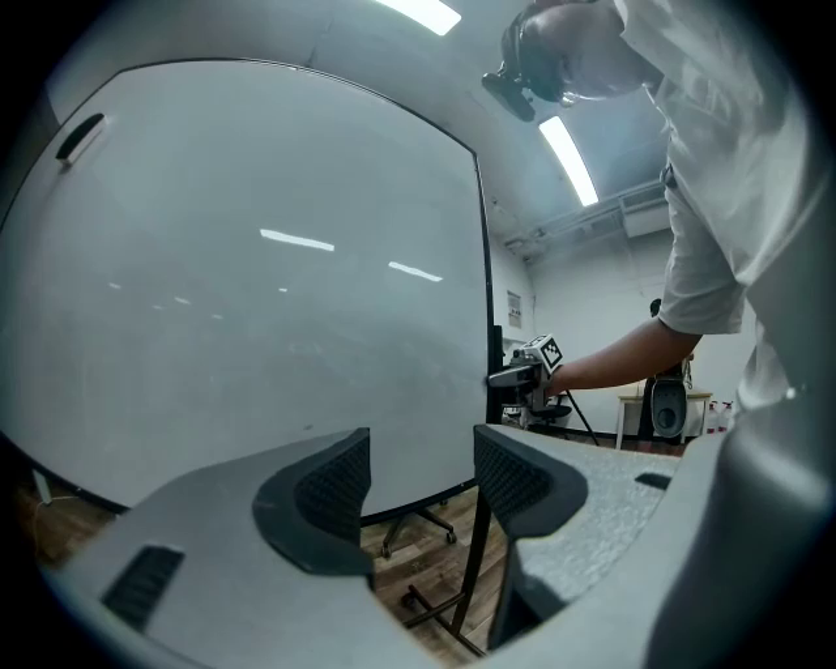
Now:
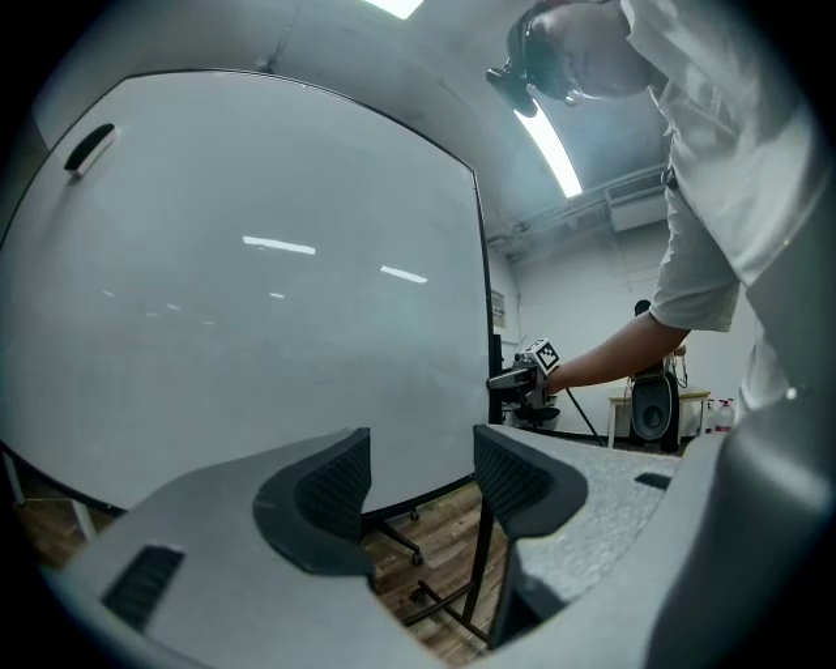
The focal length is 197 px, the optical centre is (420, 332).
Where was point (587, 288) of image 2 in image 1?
[600, 291]
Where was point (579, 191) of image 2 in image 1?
[595, 200]
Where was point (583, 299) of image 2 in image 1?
[596, 302]
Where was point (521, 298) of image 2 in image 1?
[537, 299]
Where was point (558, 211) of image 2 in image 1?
[574, 217]
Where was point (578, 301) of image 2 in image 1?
[591, 303]
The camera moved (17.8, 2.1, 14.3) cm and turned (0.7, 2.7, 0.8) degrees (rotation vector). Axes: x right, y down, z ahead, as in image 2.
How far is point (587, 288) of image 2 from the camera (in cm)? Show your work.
Match in image 1: (600, 291)
Lens distortion: too large to triangulate
Estimated depth ≈ 247.8 cm
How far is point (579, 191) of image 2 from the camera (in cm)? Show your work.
Match in image 1: (595, 200)
Lens distortion: too large to triangulate
Estimated depth ≈ 152.5 cm
